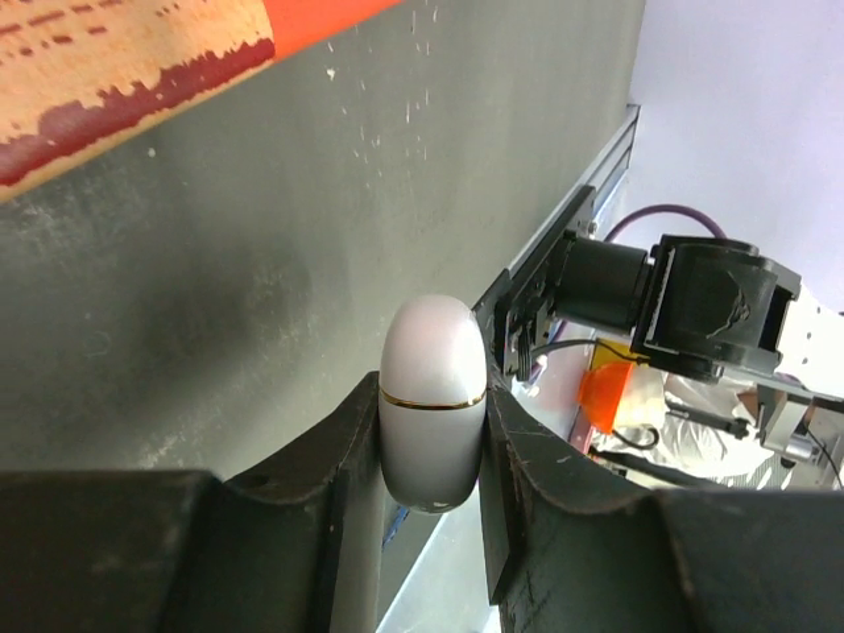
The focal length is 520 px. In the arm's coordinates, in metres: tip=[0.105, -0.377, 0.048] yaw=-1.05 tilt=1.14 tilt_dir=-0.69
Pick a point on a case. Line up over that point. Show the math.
Case: pixel (429, 422)
Spot straight below the gripper: (325, 350)
Error right in the picture ≈ -0.039 m (as if seen from straight overhead; perspective puts the point's pixel right of the landing spot)
Error up in the picture ≈ 0.026 m (as if seen from straight overhead; perspective puts the point's pixel below the landing spot)
Picture right, in the arm's axes = (cos(yaw), sin(yaw)) = (cos(-1.05), sin(-1.05)) = (0.498, -0.867)
Picture up, in the arm's axes = (-sin(yaw), cos(yaw)) = (0.867, 0.498)
Move = error right × picture right + error up × picture up = -0.039 × (0.498, -0.867) + 0.026 × (0.867, 0.498) = (0.003, 0.047) m
New position = tip + move = (0.105, -0.377) + (0.003, 0.047) = (0.108, -0.330) m
Distance to move = √(0.003² + 0.047²) = 0.047 m
Lined up before moving (within 0.02 m)? 0.047 ≥ 0.02, so no
